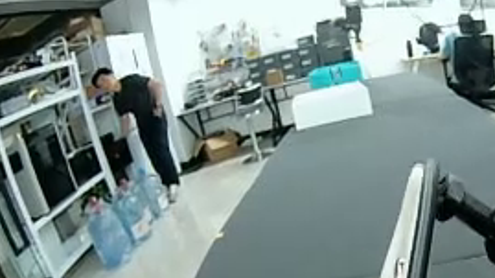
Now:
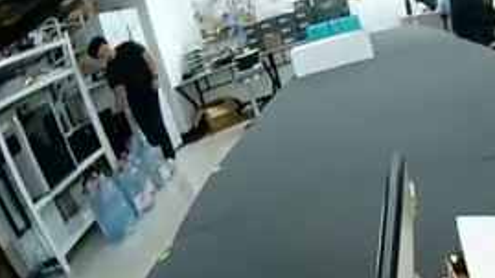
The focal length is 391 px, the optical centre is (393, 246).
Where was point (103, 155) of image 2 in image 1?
[104, 180]
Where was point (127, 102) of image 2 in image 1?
[132, 131]
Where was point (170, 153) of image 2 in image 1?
[168, 182]
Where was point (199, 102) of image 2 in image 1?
[200, 132]
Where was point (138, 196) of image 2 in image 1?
[136, 225]
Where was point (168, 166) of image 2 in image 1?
[166, 195]
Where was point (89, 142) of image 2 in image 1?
[90, 165]
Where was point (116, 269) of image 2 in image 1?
out of view
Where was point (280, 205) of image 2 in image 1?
out of view
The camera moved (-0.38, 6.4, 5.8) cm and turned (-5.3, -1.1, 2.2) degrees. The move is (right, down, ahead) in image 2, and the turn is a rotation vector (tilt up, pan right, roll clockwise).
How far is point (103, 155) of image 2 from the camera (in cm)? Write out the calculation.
In image 1: (104, 180)
Lens distortion: too large to triangulate
Depth by eye ~ 304.7 cm
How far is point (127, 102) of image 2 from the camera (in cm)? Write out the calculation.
In image 1: (132, 131)
Lens distortion: too large to triangulate
Depth by eye ~ 304.0 cm
